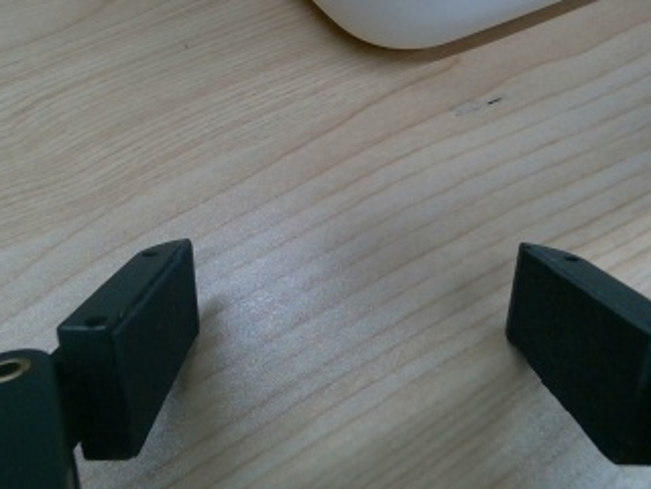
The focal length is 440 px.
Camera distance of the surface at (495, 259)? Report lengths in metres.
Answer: Approx. 0.12 metres.
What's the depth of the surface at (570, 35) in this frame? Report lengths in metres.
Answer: Approx. 0.16 metres.
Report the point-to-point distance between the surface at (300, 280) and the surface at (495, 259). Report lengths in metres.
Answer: Approx. 0.05 metres.
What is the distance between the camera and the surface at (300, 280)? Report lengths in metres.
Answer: Approx. 0.11 metres.
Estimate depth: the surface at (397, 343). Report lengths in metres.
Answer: Approx. 0.11 metres.
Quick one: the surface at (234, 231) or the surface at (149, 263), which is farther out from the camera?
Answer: The surface at (234, 231).
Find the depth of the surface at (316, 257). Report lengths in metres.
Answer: Approx. 0.12 metres.
